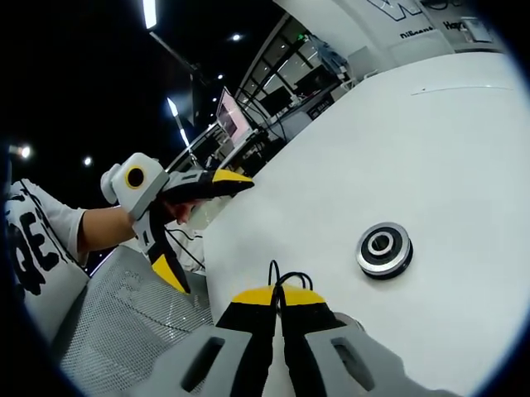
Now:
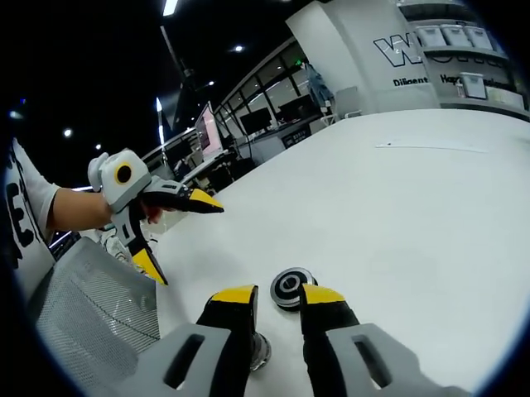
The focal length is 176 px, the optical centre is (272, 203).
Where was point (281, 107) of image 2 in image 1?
[297, 83]
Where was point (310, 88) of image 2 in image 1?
[321, 59]
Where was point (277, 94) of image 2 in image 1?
[289, 72]
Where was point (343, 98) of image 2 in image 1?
[356, 60]
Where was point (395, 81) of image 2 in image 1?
[402, 35]
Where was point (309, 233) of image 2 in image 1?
[377, 186]
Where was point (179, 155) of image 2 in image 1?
[207, 152]
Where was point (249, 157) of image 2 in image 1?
[279, 137]
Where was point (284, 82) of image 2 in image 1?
[293, 58]
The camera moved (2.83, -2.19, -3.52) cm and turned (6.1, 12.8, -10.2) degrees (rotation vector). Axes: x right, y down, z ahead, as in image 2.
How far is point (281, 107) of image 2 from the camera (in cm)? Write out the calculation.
In image 1: (297, 83)
Lens distortion: too large to triangulate
Estimated depth ≈ 290.0 cm
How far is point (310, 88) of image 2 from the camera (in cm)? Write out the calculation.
In image 1: (321, 59)
Lens distortion: too large to triangulate
Estimated depth ≈ 201.1 cm
